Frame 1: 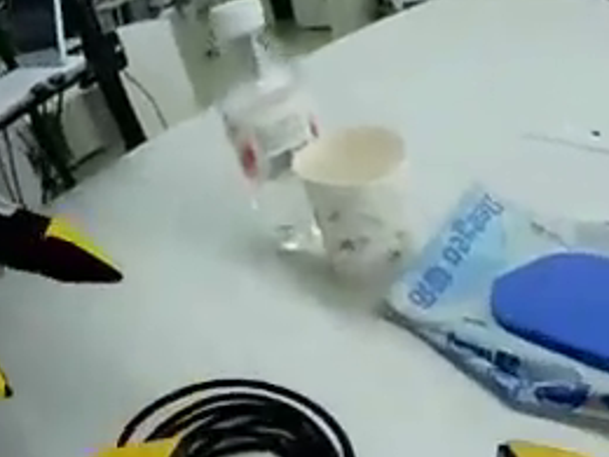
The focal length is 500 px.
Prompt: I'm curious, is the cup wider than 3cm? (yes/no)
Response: yes

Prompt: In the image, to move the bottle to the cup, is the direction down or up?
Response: down

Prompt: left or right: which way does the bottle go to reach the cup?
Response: right

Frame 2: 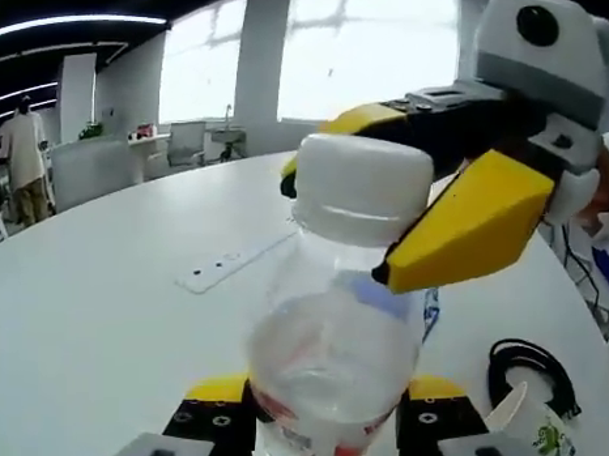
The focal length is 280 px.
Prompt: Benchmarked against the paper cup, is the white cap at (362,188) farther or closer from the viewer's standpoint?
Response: closer

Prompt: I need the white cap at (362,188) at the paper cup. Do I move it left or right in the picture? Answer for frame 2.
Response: right

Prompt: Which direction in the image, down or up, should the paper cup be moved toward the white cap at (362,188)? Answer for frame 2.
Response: up

